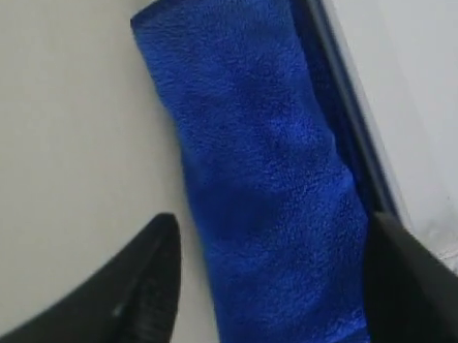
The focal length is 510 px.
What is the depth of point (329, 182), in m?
0.20
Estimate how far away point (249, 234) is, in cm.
18.8
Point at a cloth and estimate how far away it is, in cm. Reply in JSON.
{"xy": [277, 210], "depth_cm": 18.8}
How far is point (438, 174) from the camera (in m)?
0.25
